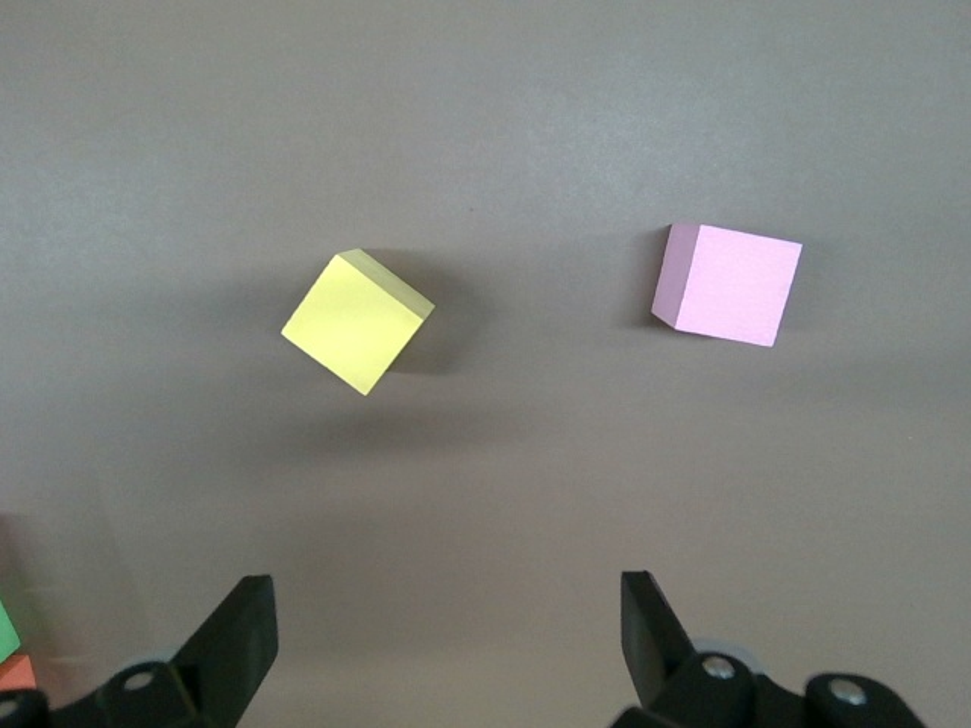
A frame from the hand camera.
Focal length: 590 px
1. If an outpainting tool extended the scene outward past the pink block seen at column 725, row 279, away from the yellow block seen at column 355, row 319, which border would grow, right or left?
right
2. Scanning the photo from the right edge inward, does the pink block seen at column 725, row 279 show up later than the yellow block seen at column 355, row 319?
no
